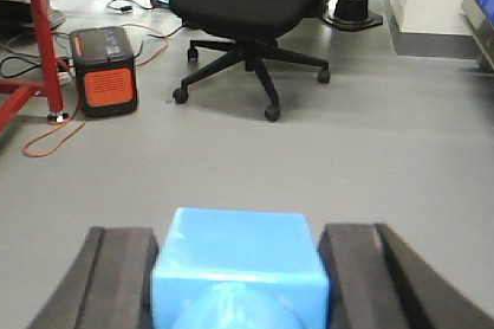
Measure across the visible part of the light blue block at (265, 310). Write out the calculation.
Actual span ~ 2.9 cm
Edges: (153, 305), (327, 313)
Apparent span = sqrt((327 - 153)**2 + (313 - 305)**2) = 174 px
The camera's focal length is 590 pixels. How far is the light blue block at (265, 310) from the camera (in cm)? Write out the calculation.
Distance = focal length * actual span / apparent span = 590 * 2.9 / 174 = 9.8 cm
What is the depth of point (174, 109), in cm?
227.7
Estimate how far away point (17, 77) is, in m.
2.461
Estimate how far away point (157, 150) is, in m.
2.040
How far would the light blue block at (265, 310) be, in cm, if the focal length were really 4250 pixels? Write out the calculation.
Distance = focal length * actual span / apparent span = 4250 * 2.9 / 174 = 70.8 cm
